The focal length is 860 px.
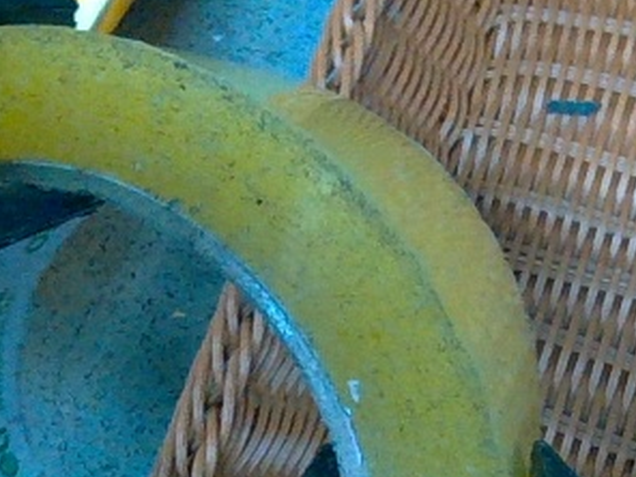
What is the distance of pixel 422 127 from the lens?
267mm

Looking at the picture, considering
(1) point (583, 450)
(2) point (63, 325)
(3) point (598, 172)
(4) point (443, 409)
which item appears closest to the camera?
(4) point (443, 409)

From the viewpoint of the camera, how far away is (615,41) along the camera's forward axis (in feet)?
0.92

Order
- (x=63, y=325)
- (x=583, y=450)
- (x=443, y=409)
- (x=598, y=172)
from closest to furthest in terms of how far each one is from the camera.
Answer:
(x=443, y=409) < (x=583, y=450) < (x=598, y=172) < (x=63, y=325)

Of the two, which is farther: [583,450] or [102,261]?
[102,261]

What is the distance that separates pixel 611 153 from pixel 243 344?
13.3cm

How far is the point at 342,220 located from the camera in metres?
0.09

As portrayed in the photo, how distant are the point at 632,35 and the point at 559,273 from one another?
0.09 meters

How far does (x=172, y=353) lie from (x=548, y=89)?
5.97 inches

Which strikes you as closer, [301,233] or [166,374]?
[301,233]

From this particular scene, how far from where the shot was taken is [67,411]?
0.928 ft

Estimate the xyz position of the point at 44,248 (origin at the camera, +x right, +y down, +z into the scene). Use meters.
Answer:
(-0.047, 0.002, 0.147)

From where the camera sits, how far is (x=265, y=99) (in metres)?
0.09

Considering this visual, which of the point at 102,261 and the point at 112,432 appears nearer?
the point at 112,432

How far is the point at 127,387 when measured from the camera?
28.3 centimetres

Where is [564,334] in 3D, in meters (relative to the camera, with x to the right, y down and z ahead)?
(0.073, 0.028, 0.250)

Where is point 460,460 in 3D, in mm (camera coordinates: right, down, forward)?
(14, 22, 84)

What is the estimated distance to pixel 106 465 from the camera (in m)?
0.27

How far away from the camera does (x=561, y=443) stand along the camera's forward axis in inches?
9.47

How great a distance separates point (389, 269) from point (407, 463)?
0.77 inches

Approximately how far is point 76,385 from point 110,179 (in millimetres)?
209

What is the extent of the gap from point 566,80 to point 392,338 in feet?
0.71

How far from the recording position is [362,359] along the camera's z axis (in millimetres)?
86
